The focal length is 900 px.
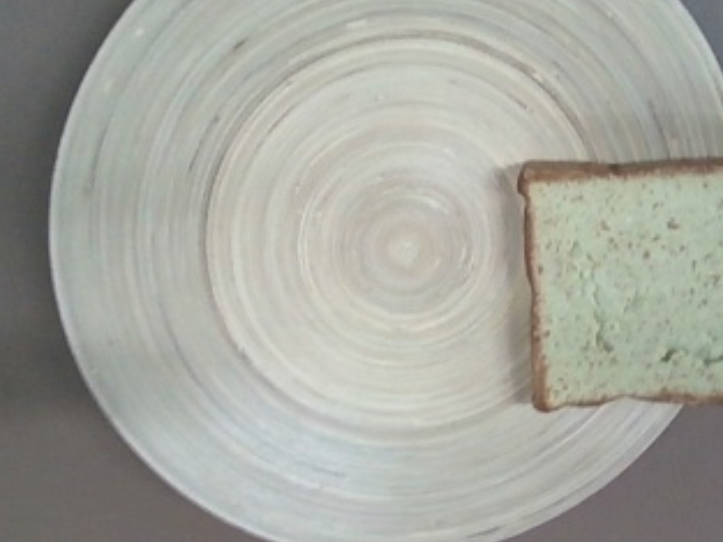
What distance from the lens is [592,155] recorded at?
0.41 m

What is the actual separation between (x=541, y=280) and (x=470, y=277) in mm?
37

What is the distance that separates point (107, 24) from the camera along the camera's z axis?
1.286 feet

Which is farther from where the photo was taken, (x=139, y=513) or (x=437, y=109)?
(x=139, y=513)

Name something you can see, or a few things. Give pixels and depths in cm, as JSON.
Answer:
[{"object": "round light-wood plate", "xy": [282, 241], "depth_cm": 41.2}, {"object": "bread", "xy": [687, 282], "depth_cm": 38.8}]

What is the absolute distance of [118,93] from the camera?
362 mm

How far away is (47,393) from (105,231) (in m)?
0.10

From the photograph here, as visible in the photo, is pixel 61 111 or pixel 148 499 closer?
pixel 61 111

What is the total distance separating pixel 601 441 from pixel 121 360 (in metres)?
0.23

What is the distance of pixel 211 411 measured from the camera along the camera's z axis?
1.361 feet

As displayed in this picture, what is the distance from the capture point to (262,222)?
0.41 metres

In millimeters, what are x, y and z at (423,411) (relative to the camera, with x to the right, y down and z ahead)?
(31, 70, 437)

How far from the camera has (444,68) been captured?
0.39 metres

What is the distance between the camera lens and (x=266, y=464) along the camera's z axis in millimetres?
423

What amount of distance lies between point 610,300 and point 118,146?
0.22m

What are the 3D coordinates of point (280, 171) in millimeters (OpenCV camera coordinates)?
(-34, -42, 403)

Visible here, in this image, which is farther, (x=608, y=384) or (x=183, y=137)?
(x=608, y=384)

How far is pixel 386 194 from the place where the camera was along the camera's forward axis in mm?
411
